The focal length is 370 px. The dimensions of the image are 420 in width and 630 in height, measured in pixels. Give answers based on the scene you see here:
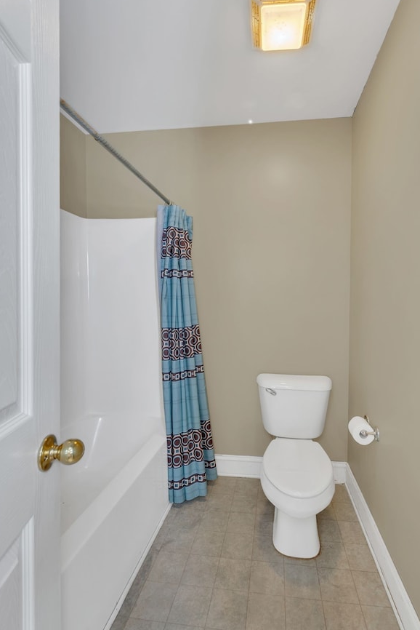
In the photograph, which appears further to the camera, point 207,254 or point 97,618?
point 207,254

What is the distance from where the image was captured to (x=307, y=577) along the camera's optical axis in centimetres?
165

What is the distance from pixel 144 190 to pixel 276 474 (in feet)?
6.47

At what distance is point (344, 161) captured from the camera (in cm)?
236

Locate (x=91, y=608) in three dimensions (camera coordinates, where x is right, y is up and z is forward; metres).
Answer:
(-0.41, -1.01, 1.29)

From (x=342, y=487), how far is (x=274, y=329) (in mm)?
1112

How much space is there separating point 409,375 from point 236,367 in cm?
130

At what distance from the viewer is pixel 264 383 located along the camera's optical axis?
2.23 meters

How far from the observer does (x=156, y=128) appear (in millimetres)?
2529

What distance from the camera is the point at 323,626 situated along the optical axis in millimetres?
1402

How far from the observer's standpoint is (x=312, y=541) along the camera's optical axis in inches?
69.9

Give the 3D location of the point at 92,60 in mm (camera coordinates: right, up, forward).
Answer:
(-582, 1261, 1855)

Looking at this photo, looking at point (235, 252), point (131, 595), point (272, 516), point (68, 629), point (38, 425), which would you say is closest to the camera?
point (38, 425)

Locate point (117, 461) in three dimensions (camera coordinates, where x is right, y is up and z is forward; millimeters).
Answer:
(-542, -858, 2185)

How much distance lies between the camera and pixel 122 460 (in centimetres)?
217

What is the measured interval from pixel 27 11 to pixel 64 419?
6.41 ft

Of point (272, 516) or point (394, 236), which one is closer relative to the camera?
point (394, 236)

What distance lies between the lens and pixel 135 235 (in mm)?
2331

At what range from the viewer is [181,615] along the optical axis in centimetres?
146

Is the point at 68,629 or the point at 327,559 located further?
the point at 327,559

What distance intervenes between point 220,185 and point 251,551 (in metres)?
2.14

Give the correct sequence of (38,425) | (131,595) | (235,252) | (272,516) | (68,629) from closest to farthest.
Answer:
(38,425)
(68,629)
(131,595)
(272,516)
(235,252)

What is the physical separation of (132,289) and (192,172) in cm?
90
